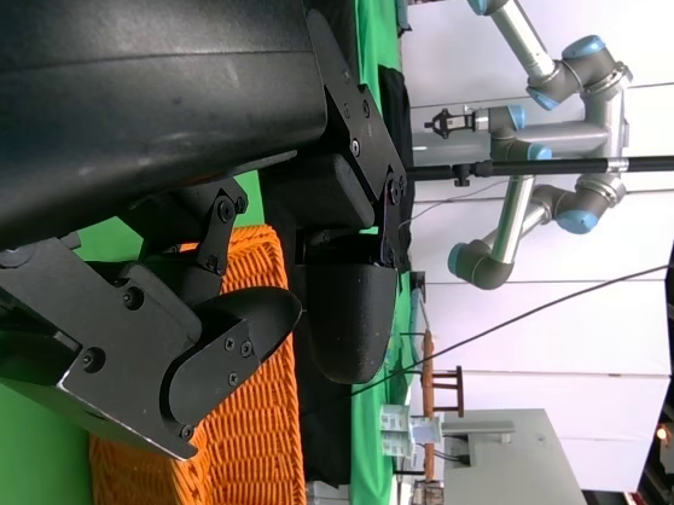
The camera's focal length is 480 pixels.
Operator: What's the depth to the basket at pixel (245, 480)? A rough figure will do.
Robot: roughly 17 inches
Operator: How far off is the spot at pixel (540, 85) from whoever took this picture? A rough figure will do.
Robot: roughly 59 inches
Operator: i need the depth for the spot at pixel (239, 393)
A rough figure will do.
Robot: roughly 17 inches
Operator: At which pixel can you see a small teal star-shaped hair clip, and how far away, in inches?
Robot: I don't see the small teal star-shaped hair clip anywhere in the frame.
